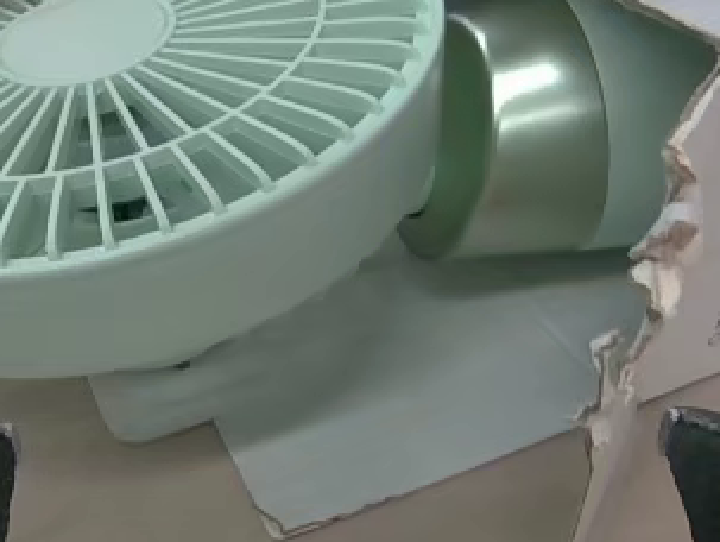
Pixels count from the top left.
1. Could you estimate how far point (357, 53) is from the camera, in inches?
6.8 in
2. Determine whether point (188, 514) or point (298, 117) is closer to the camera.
point (298, 117)
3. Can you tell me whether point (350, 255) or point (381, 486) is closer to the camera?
point (350, 255)
